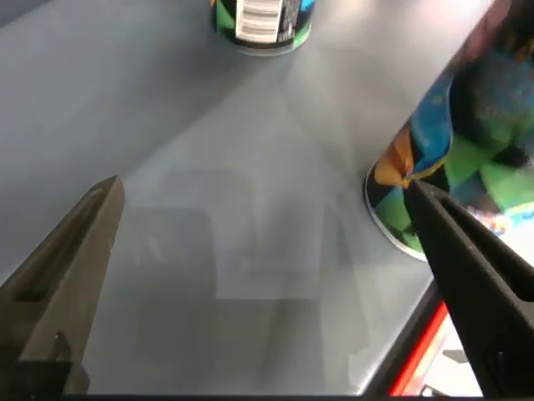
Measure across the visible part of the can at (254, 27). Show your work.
Actual size: about 6.0 cm
Opposite edges: (213, 27), (310, 27)
Size in pixels = 310 - 213 = 97 px
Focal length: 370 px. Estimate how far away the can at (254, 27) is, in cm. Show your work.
Depth = focal length * actual size / size in pixels = 370 * 6.0 / 97 = 22.9 cm
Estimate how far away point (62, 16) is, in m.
0.245
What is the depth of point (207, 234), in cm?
17.6
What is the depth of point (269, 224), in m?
0.180
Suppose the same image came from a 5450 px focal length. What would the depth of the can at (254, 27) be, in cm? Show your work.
Depth = focal length * actual size / size in pixels = 5450 * 6.0 / 97 = 337.1 cm
